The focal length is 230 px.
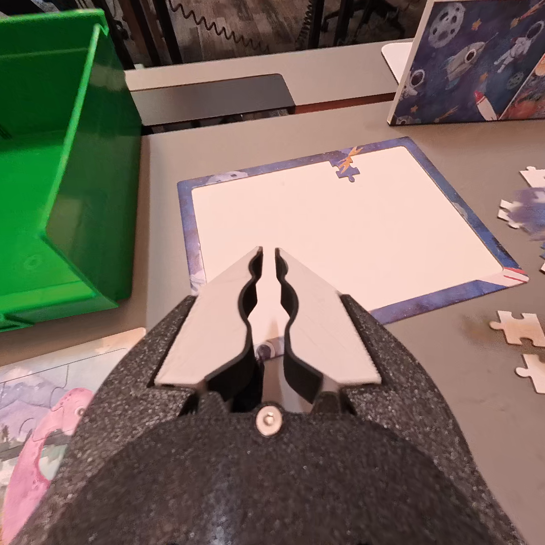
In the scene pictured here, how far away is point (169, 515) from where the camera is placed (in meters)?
0.04

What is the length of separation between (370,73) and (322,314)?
0.46 meters

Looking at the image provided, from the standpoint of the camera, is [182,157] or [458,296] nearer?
[458,296]

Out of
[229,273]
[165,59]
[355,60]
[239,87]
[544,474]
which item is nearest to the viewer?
[229,273]

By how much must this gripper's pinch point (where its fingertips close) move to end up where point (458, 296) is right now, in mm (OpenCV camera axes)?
(166, 36, 51)

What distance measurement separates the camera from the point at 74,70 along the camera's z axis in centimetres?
25.9

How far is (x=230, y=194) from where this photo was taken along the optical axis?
0.26m

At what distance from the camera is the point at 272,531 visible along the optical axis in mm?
38

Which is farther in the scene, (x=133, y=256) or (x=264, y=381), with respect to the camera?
(x=133, y=256)

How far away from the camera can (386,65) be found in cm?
38.0

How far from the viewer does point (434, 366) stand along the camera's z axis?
17.9cm

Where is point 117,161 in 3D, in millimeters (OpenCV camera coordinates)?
(-145, -104, 214)

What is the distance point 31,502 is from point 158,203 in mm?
248

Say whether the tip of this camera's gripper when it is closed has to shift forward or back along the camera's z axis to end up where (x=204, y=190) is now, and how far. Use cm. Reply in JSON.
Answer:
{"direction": "forward", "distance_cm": 10.8}

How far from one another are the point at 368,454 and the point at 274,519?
0.069 ft

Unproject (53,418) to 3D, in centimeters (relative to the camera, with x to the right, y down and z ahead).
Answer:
(-15.7, 10.5, 16.4)

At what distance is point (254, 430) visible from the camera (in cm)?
5.0

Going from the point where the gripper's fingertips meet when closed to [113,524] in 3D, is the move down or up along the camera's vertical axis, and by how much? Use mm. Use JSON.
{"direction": "down", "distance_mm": 56}

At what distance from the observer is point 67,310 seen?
0.16 meters

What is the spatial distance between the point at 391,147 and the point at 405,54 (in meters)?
0.24

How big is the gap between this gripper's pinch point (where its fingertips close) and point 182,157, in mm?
216

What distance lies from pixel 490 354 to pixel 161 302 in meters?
0.28

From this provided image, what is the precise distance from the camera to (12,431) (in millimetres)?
161

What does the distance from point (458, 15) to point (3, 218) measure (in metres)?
0.51

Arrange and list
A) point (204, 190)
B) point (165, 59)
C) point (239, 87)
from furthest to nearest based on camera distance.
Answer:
1. point (165, 59)
2. point (239, 87)
3. point (204, 190)

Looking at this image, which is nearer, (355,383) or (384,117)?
(355,383)

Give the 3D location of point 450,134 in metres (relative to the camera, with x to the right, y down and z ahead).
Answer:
(0.234, -0.182, 0.302)
